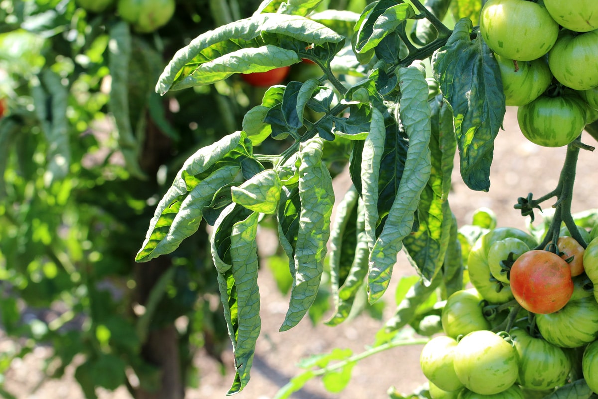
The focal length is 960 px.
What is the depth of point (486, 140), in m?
0.634
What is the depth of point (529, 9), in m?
0.629
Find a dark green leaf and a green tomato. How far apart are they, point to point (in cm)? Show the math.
Dark green leaf: at (471, 100), depth ≈ 63.8 cm
Green tomato: at (484, 267), depth ≈ 79.0 cm
Difference in the image plane ≈ 12.7 cm
Depth difference = 79.0 - 63.8 = 15.2 cm
Distance = √(difference in the image plane² + depth difference²) = √(12.7² + 15.2²) = 19.8 cm
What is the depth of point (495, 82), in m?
0.653
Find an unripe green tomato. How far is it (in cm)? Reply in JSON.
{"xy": [552, 119], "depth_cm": 66.8}
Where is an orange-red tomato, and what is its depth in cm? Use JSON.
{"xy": [541, 281], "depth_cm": 69.5}
